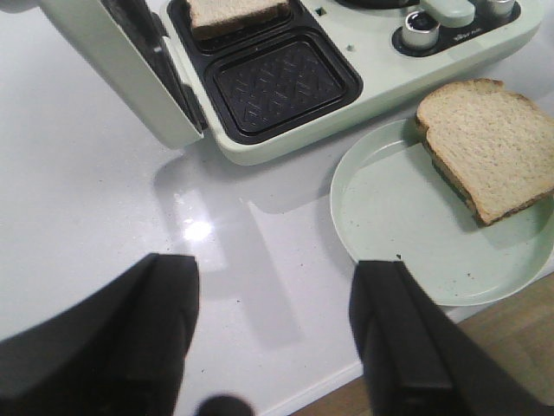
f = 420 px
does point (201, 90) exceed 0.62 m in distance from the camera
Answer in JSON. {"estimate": false}
